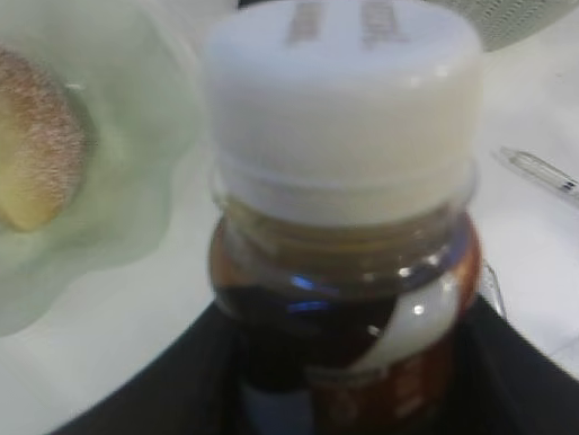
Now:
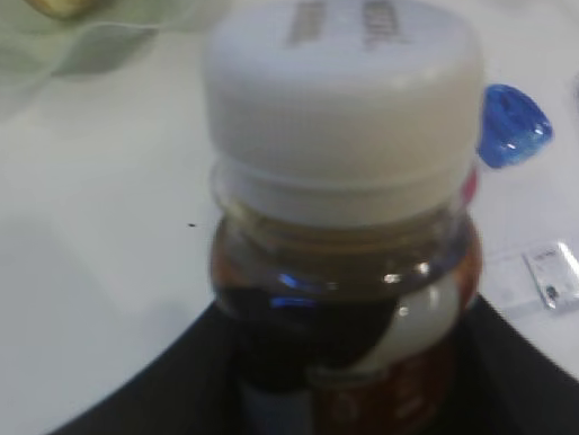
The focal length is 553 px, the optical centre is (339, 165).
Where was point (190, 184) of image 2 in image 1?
hidden
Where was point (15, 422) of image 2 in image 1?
out of view
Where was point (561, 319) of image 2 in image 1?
out of view
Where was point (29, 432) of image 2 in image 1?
out of view
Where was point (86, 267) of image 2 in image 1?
out of view
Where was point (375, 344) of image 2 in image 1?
moved
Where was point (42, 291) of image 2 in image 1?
out of view
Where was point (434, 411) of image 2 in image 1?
on the gripper
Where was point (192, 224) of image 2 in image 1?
hidden
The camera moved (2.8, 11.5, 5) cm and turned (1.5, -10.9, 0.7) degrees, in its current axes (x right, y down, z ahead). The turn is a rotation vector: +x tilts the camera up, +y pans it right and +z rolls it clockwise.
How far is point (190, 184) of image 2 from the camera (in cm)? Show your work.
Same point in image 1: hidden, so can't triangulate
Depth ≈ 26.6 cm
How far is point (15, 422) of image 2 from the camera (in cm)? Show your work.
Same point in image 1: out of view, so can't triangulate
Depth ≈ 21.8 cm
